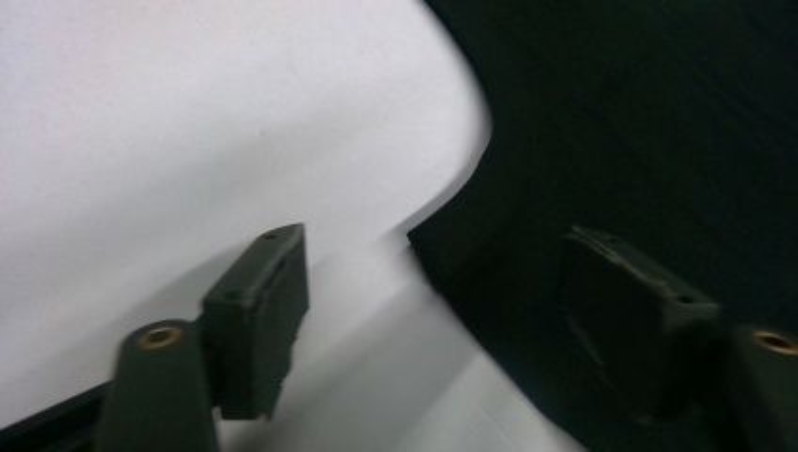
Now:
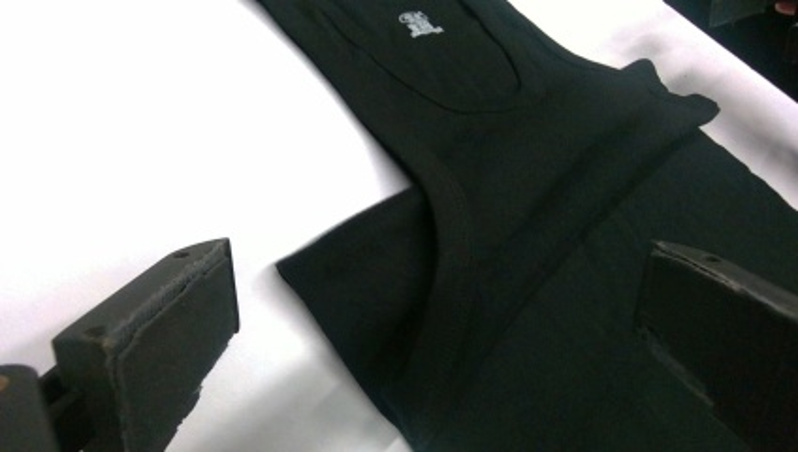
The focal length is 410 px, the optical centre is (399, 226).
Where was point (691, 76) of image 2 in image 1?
out of view
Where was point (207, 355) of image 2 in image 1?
on the gripper
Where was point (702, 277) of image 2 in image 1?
on the gripper
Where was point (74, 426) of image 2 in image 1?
on the gripper
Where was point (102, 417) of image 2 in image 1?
on the gripper
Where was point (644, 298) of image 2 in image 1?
on the gripper
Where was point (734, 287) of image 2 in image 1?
on the gripper
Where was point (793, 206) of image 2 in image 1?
out of view
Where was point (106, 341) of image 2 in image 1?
on the gripper
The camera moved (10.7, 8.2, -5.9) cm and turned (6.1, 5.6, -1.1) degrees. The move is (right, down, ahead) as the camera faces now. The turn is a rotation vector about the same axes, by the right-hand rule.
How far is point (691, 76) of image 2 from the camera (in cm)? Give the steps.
Match in image 1: out of view, so can't triangulate
Depth by eye ~ 40.2 cm
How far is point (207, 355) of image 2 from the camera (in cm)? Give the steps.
Match in image 1: it moves with the camera, so can't triangulate
Depth by eye ~ 7.9 cm
